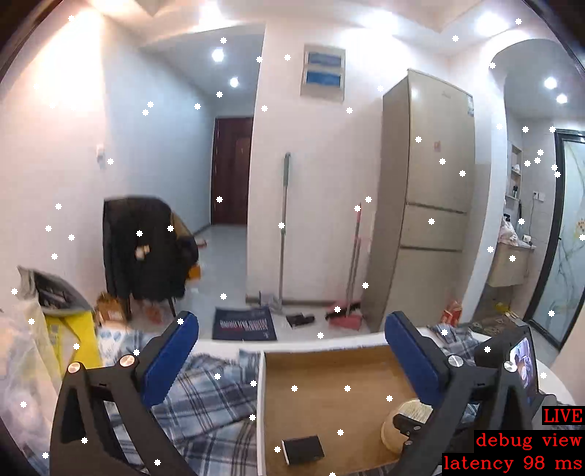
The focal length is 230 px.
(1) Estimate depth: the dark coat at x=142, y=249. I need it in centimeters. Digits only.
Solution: 110
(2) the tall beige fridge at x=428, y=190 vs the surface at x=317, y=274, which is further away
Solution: surface at x=317, y=274
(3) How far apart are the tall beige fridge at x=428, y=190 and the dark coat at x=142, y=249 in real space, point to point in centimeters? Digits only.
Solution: 167
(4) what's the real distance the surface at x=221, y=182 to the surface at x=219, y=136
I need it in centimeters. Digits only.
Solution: 90
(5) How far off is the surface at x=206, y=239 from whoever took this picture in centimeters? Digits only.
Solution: 335
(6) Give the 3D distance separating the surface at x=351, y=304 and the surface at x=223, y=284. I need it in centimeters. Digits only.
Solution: 118
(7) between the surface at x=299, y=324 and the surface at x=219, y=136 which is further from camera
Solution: surface at x=219, y=136
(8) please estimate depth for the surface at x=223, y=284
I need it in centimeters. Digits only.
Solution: 206
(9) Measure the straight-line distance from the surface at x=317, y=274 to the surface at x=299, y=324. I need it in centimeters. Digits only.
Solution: 41
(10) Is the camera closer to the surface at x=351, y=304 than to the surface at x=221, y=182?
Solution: yep
